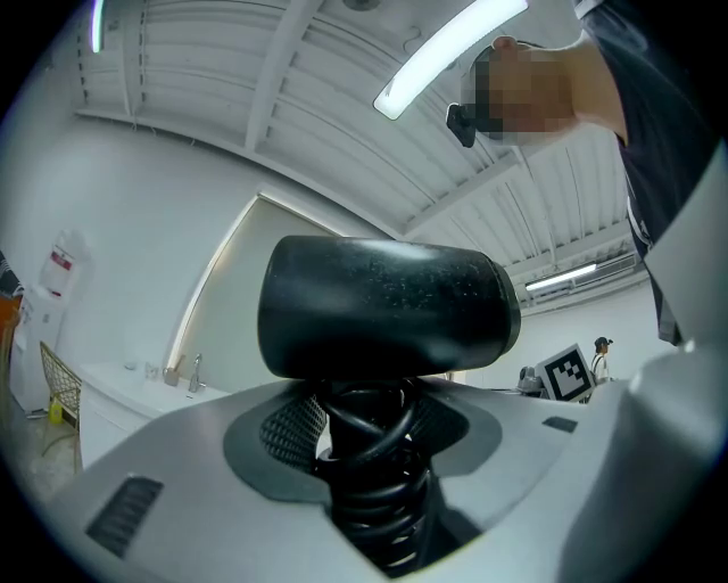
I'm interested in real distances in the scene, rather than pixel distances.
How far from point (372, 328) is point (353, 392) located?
49 mm

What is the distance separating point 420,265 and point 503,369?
407.4 cm

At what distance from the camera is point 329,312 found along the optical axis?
0.235 ft

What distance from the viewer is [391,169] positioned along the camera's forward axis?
59.98 inches

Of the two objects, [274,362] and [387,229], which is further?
[387,229]

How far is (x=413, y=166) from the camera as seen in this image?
1.469 m

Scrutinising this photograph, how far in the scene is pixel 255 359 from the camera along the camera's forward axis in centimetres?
119.3

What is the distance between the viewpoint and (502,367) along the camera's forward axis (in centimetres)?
272.6

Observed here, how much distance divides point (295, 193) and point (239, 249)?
2.732 ft

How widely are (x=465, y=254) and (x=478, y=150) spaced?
77.04 inches

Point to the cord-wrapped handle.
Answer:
(371, 478)

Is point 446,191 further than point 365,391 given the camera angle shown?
Yes

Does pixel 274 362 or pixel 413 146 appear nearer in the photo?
pixel 274 362

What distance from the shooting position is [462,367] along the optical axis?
89 mm

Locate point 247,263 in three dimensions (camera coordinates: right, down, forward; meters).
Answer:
(-1.036, -0.250, 1.333)

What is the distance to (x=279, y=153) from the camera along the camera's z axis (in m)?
1.357

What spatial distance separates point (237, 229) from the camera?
1.325m

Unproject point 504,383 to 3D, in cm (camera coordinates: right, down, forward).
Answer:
(272.4, 178.5, 258.0)
